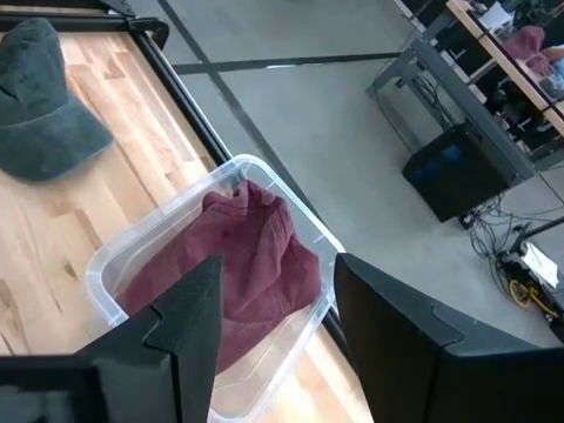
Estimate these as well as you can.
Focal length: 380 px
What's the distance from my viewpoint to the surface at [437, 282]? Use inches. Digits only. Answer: 94.6
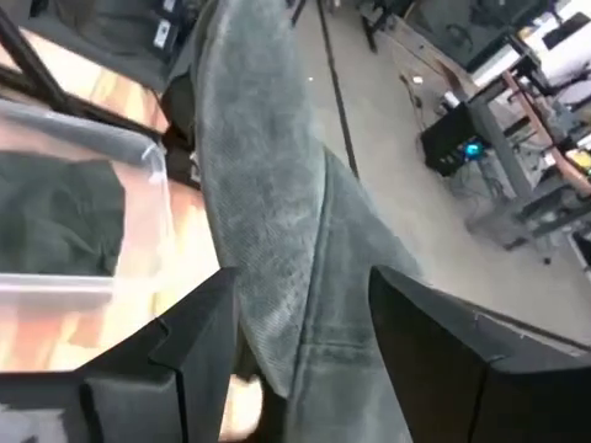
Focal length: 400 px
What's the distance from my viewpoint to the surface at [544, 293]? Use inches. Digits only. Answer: 144.0
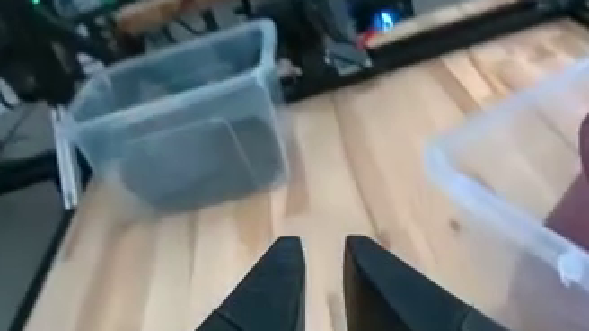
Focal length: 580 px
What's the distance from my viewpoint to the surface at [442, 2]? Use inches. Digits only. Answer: 137.1
